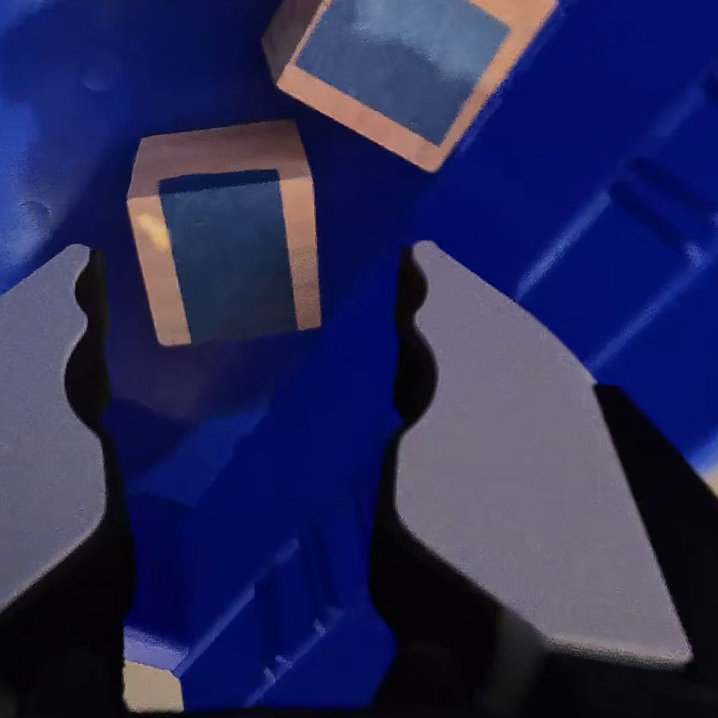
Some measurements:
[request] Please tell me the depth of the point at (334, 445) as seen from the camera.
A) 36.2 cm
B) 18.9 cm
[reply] B
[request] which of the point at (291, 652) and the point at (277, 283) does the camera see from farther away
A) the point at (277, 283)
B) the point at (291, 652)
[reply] B
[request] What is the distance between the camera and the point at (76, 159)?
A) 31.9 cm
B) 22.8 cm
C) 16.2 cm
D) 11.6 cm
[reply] C
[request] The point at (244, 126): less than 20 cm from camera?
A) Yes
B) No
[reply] A
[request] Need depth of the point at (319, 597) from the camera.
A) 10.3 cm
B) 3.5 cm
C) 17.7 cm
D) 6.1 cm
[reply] C
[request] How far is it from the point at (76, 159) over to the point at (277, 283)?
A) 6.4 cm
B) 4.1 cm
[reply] A
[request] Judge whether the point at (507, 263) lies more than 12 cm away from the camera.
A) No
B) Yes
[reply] B
